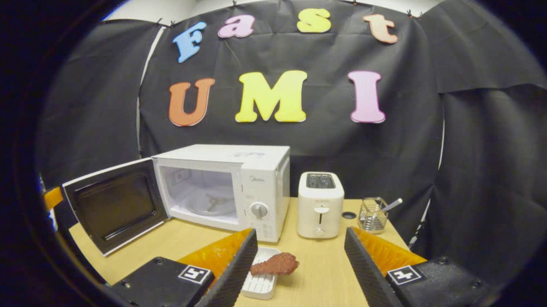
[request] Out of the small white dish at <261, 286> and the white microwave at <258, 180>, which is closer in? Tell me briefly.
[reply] the small white dish
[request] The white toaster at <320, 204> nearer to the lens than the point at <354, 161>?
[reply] Yes.
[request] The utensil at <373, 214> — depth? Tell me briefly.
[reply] The utensil at <373, 214> sits about 436 mm away.
